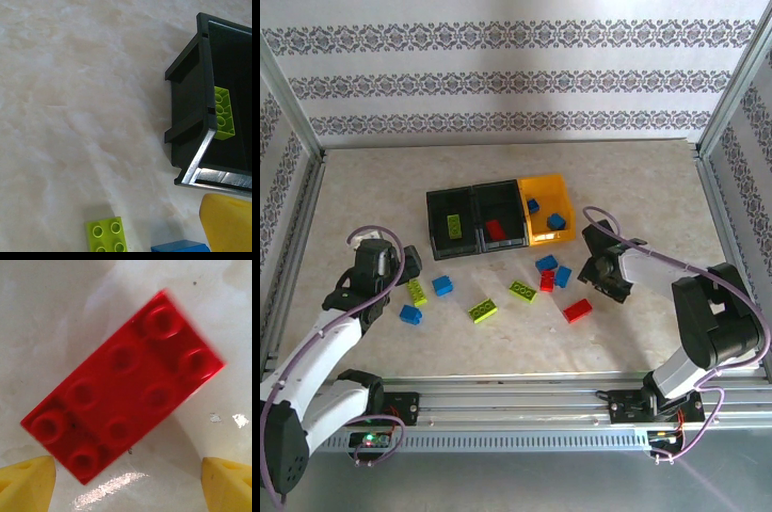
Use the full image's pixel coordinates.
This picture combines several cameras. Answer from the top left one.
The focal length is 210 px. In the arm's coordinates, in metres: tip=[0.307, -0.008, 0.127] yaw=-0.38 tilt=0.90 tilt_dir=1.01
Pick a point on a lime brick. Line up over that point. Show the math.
Lime brick: pixel (106, 234)
Where the gripper would land: (69, 212)
Offset right in the picture ≈ 0.030 m
Offset up in the picture ≈ -0.018 m
Picture right, in the arm's axes = (cos(yaw), sin(yaw)) = (cos(-0.38), sin(-0.38)) = (0.929, -0.371)
Picture up, in the arm's axes = (-sin(yaw), cos(yaw)) = (0.371, 0.929)
Move = offset right × picture right + offset up × picture up = 0.030 × (0.929, -0.371) + (-0.018) × (0.371, 0.929) = (0.021, -0.028) m
New position = tip + move = (0.307, -0.008) + (0.021, -0.028) = (0.328, -0.036) m
Length of the move = √(0.021² + (-0.028)²) = 0.035 m
Lined up before the move (within 0.02 m)? 0.035 ≥ 0.02, so no
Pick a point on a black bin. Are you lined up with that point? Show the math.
Black bin: pixel (188, 99)
Where the gripper would land: (69, 212)
Offset right in the picture ≈ 0.117 m
Offset up in the picture ≈ 0.112 m
Picture right, in the arm's axes = (cos(yaw), sin(yaw)) = (cos(-0.38), sin(-0.38)) = (0.929, -0.371)
Picture up, in the arm's axes = (-sin(yaw), cos(yaw)) = (0.371, 0.929)
Move = offset right × picture right + offset up × picture up = 0.117 × (0.929, -0.371) + 0.112 × (0.371, 0.929) = (0.150, 0.061) m
New position = tip + move = (0.307, -0.008) + (0.150, 0.061) = (0.457, 0.053) m
Length of the move = √(0.150² + 0.061²) = 0.162 m
Lined up (within 0.02 m)? 0.162 ≥ 0.02, so no
